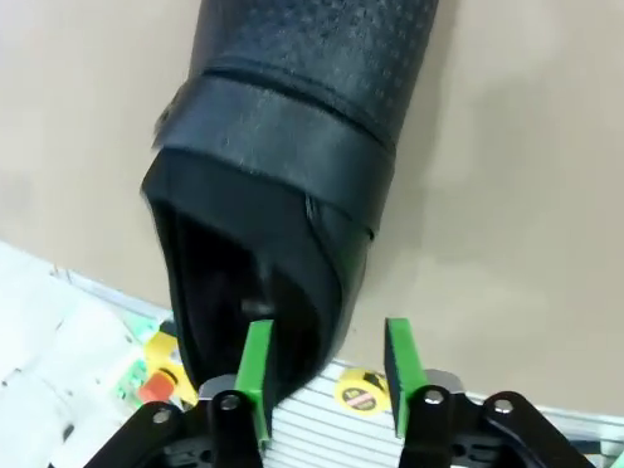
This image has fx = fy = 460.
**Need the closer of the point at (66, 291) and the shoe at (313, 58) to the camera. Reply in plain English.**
Comparing how far the point at (66, 291) and the shoe at (313, 58) are from the camera, the nearer is the shoe at (313, 58).

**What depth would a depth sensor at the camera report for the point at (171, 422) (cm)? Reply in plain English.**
The camera depth at the point at (171, 422) is 9.9 centimeters.

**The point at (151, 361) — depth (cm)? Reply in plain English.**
In this image, the depth of the point at (151, 361) is roughly 53.3 centimeters.

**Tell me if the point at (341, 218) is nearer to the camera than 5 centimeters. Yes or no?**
No

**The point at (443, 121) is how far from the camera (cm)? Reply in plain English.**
The estimated depth of the point at (443, 121) from the camera is 17.7 centimeters.

